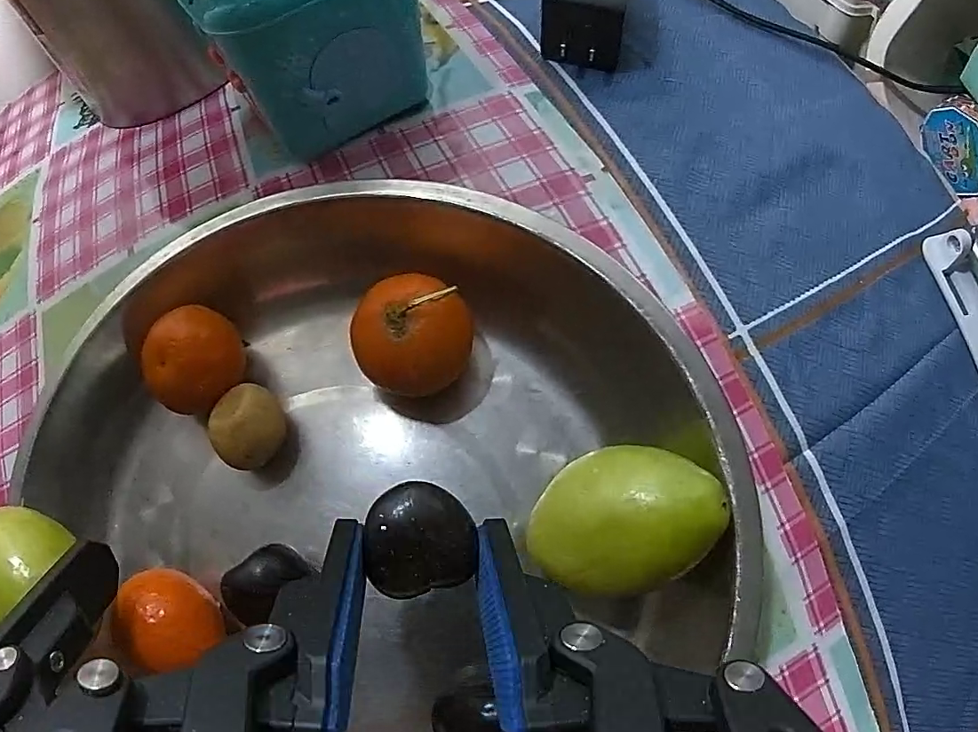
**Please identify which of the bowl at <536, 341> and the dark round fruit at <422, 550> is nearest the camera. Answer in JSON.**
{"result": "dark round fruit"}

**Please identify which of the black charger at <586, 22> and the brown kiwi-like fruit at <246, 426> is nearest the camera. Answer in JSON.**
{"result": "brown kiwi-like fruit"}

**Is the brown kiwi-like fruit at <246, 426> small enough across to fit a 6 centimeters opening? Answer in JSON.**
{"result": true}

